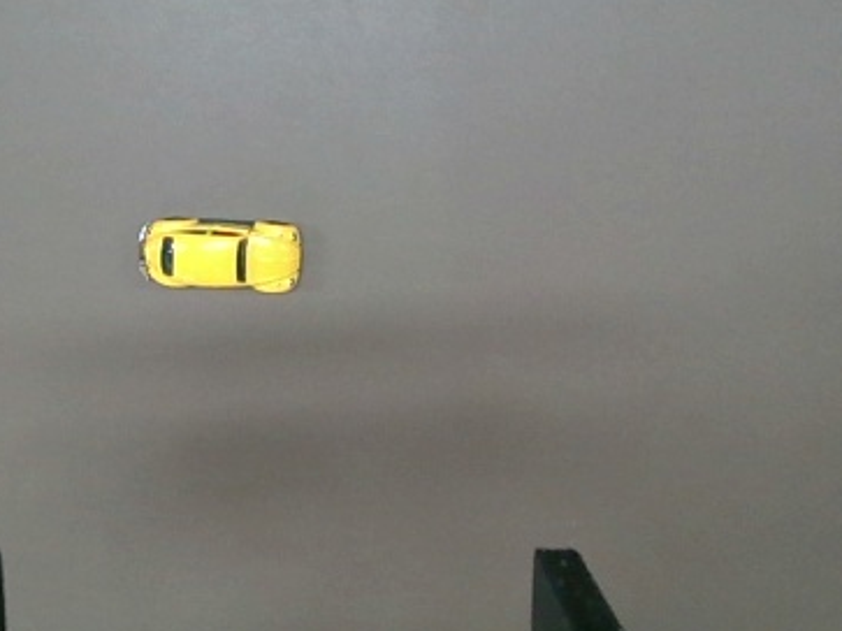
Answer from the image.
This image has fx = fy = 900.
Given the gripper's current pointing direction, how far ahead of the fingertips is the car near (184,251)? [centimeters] About 43.1 cm along the axis.
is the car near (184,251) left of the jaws yes
